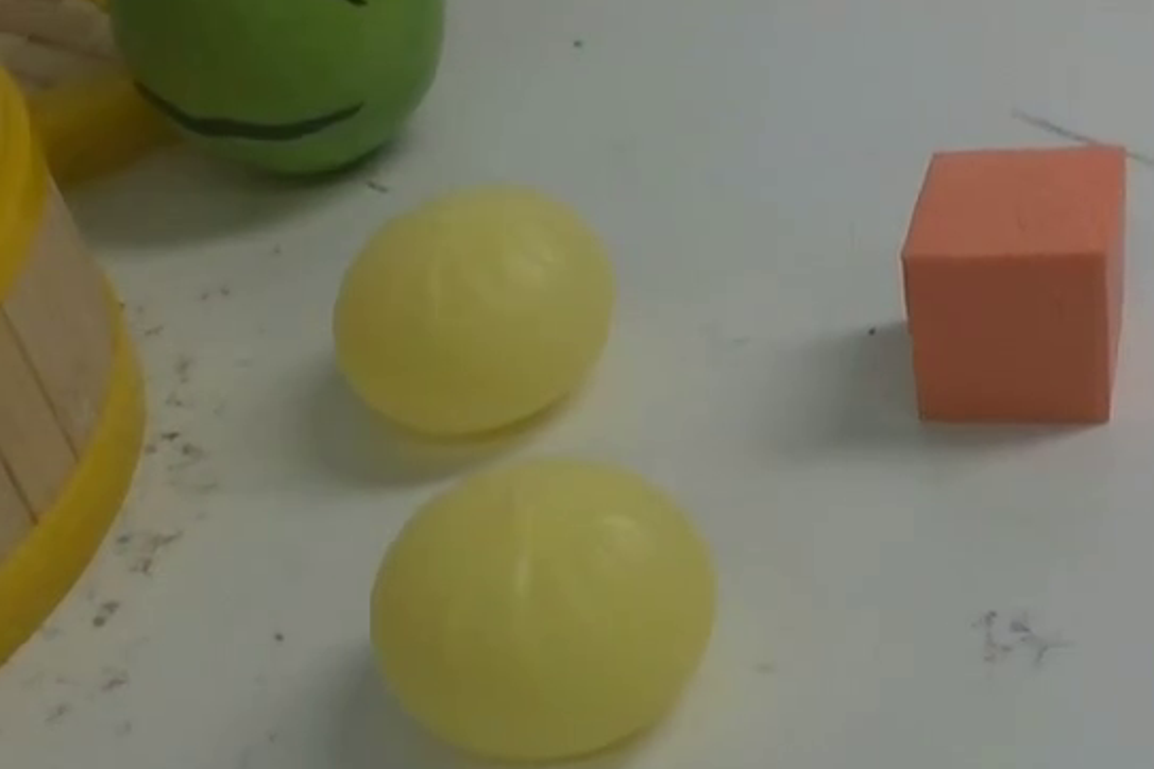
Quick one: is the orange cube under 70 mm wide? Yes
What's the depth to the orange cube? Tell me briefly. The distance between the lens and the orange cube is 321 mm.
